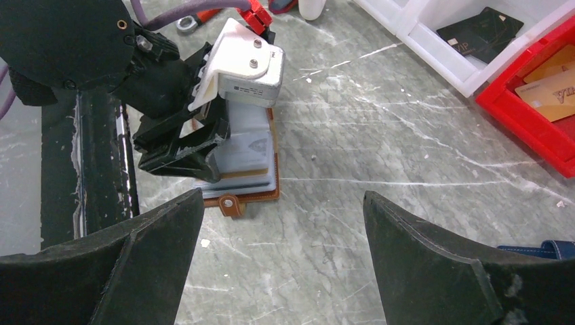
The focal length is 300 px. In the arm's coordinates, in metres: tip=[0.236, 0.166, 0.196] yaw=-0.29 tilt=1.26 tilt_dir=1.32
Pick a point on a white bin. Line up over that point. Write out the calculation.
White bin: at (426, 15)
Where the gripper would land: (307, 241)
Offset right in the image ≈ 0.154 m
Offset up in the image ≈ 0.261 m
Image right, in the arm's axes = (cos(yaw), sin(yaw)) = (cos(-0.29), sin(-0.29)) = (0.958, -0.286)
Image up, in the arm's axes = (-sin(yaw), cos(yaw)) = (0.286, 0.958)
Move = offset right × image right + offset up × image up = 0.154 × (0.958, -0.286) + 0.261 × (0.286, 0.958) = (0.222, 0.206) m
Goal = tip + move = (0.236, 0.166) + (0.222, 0.206) = (0.458, 0.372) m
Length of the move = √(0.222² + 0.206²) = 0.303 m
Lined up to begin with (within 0.02 m)? 0.303 ≥ 0.02, so no
